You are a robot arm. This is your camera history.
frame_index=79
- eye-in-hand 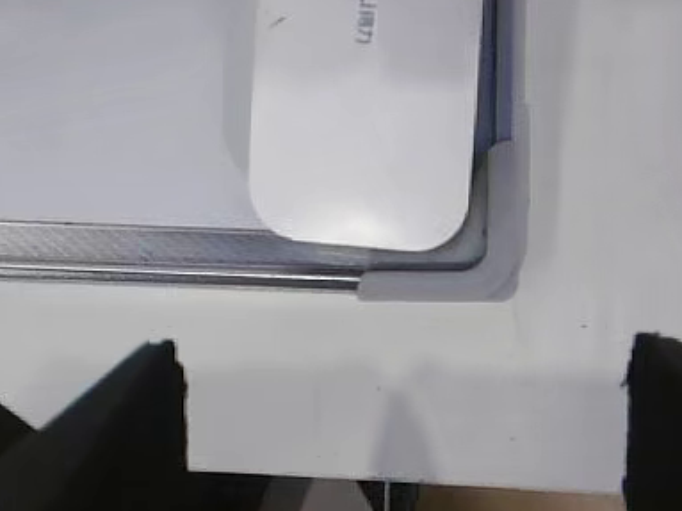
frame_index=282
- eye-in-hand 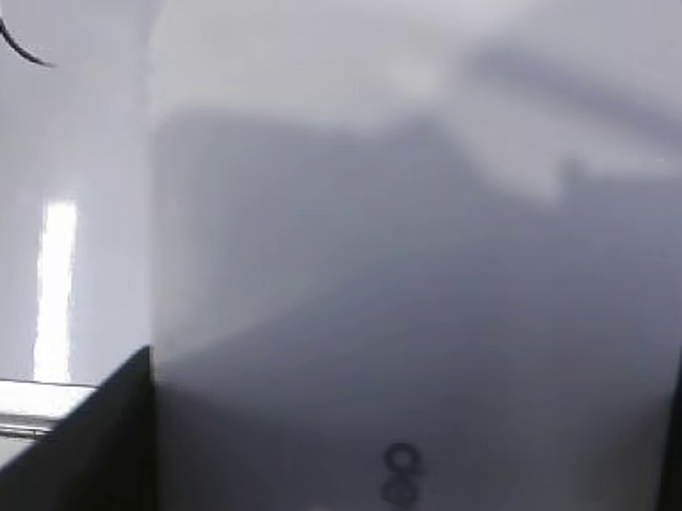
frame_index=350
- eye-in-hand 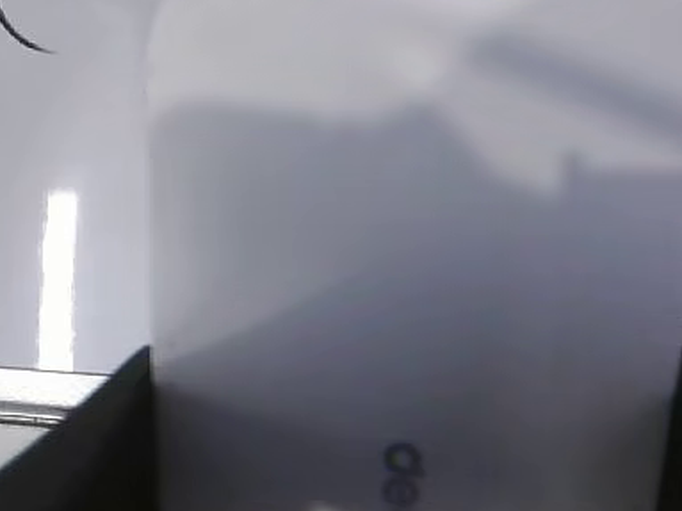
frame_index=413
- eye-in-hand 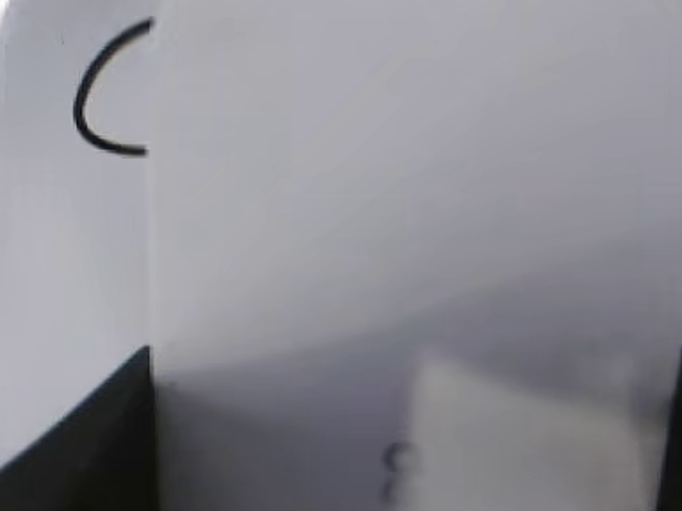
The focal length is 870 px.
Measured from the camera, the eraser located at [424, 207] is 97 millimetres away.
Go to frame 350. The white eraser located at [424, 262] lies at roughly 99 millimetres from the camera.
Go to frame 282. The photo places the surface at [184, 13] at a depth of 95 millimetres.
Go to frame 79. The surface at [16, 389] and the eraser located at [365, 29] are 165 millimetres apart.
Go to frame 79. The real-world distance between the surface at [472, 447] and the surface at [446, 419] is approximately 13 millimetres.
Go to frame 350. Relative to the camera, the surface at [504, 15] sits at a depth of 92 millimetres.
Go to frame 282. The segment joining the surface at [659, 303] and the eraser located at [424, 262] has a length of 27 millimetres.
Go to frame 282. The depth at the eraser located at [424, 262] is 99 millimetres.
